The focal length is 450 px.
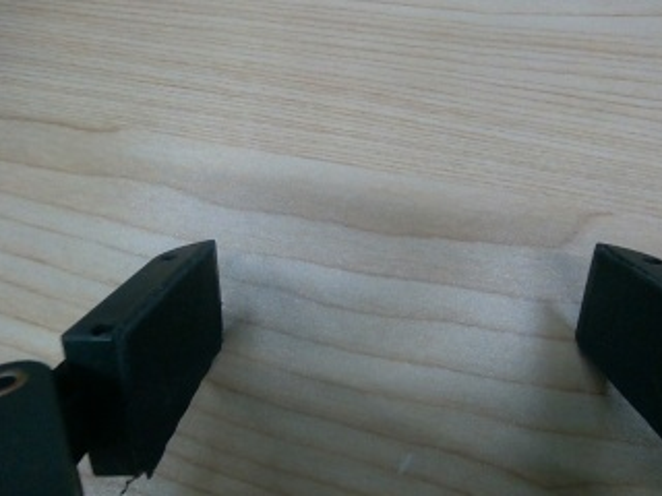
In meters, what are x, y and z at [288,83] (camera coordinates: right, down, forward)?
(-0.013, -0.050, 0.139)

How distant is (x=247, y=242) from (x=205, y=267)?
0.029 meters

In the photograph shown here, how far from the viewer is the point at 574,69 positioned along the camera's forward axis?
0.447 ft

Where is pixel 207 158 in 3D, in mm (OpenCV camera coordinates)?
(-34, -25, 126)

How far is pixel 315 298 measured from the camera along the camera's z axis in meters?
0.106

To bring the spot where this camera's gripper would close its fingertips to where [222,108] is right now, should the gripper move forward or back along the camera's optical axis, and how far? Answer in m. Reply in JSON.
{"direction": "forward", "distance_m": 0.023}

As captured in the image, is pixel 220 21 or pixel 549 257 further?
pixel 220 21

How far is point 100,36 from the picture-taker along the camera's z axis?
15.3 centimetres

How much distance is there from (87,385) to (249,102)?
3.80 inches

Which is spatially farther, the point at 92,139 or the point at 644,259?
the point at 92,139

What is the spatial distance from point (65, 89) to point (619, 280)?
15.8cm

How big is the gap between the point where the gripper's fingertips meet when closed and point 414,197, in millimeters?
22

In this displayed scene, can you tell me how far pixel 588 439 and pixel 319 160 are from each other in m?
0.092

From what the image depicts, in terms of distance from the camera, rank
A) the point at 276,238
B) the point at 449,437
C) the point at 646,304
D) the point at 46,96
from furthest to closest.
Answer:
the point at 46,96 → the point at 276,238 → the point at 449,437 → the point at 646,304

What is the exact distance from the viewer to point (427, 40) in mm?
145

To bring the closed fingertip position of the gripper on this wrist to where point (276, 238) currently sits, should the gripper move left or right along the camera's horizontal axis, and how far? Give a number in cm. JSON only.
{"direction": "left", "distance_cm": 2.8}

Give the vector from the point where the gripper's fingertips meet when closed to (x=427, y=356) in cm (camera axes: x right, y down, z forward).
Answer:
(0.6, 1.7, -1.4)

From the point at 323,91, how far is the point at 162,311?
0.090 metres

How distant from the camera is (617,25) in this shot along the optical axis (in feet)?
0.475

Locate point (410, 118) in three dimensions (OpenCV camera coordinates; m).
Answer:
(0.023, -0.038, 0.130)

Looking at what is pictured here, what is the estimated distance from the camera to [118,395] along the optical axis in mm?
62

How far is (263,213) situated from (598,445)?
3.60 inches

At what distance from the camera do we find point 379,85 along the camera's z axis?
136mm

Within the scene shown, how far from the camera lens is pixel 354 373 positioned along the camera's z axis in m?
0.097

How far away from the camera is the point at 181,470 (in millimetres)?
90

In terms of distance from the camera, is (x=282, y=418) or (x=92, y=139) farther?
(x=92, y=139)

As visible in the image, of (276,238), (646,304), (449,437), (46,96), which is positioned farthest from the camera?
(46,96)
